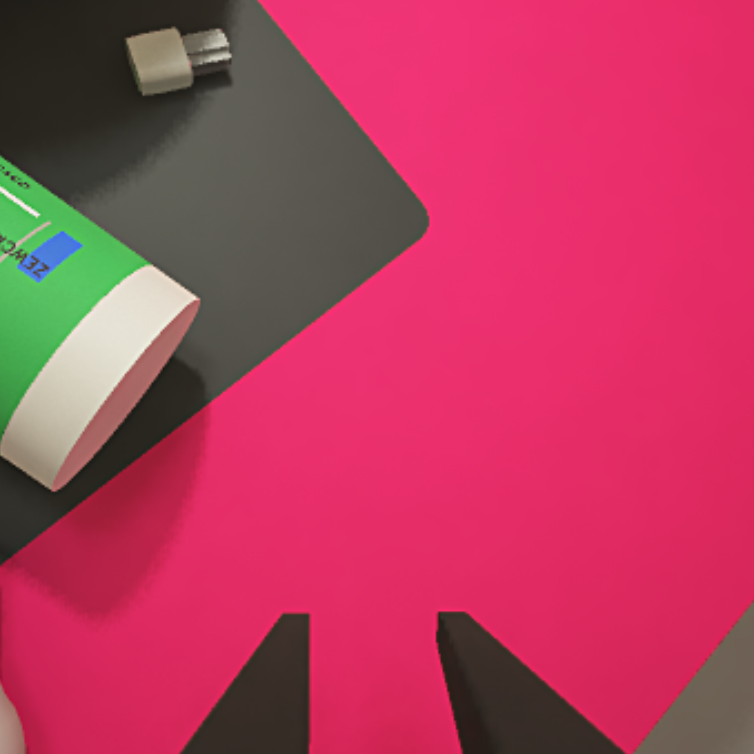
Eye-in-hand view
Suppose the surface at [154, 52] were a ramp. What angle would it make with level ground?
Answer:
1 deg.
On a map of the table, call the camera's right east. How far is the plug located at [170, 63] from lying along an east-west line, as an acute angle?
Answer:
22 deg.
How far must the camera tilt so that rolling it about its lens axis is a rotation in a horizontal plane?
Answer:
19 deg.
